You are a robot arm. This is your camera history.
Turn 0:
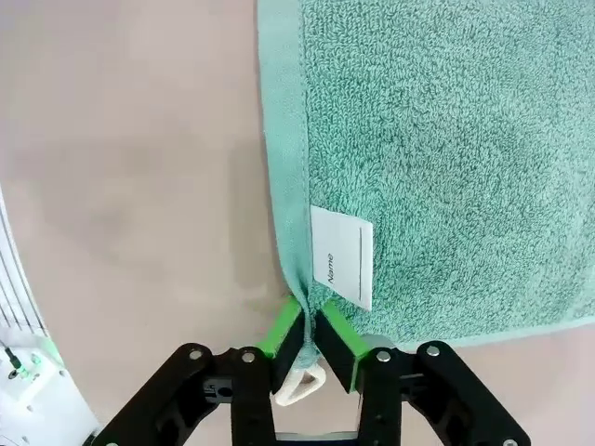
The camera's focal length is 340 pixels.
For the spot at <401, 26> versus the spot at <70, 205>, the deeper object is the spot at <70, 205>.
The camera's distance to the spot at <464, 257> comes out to 0.139 metres.
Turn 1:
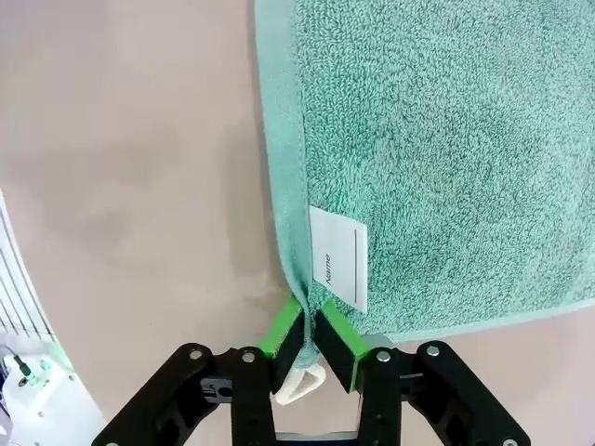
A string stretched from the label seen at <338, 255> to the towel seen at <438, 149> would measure 0.058 metres.
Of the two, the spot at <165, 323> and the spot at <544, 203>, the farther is the spot at <165, 323>.
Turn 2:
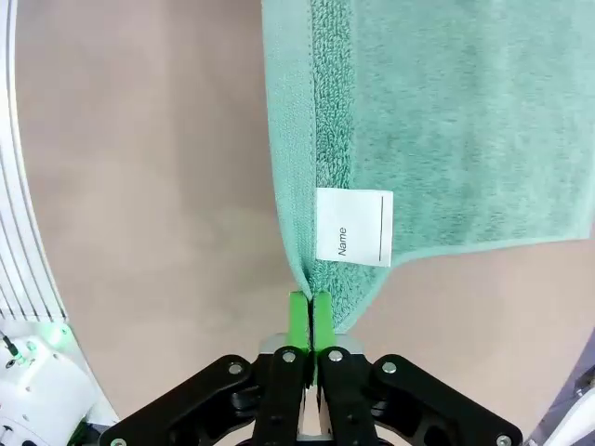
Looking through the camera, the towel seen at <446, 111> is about 0.197 metres away.
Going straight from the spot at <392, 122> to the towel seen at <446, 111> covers 0.040 metres.
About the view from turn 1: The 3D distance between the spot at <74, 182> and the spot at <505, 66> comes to 0.197 metres.
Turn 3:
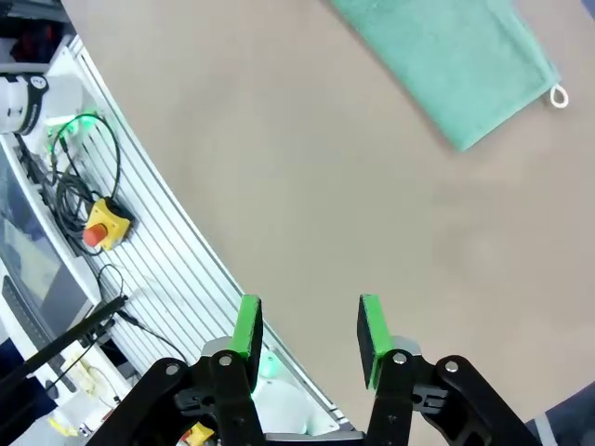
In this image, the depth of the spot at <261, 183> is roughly 0.398 metres.
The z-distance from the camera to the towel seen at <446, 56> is 0.306 metres.
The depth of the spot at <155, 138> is 0.419 metres.
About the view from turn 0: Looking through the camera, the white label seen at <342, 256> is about 0.125 metres away.
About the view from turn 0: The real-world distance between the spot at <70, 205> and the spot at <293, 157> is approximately 0.110 metres.
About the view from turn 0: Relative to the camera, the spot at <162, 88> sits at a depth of 0.116 metres.
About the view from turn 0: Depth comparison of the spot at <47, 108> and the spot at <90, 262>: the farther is the spot at <90, 262>.
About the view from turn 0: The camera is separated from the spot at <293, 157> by 0.125 metres.
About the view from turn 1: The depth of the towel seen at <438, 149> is 0.124 metres.
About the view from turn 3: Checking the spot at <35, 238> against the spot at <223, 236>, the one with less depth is the spot at <223, 236>.
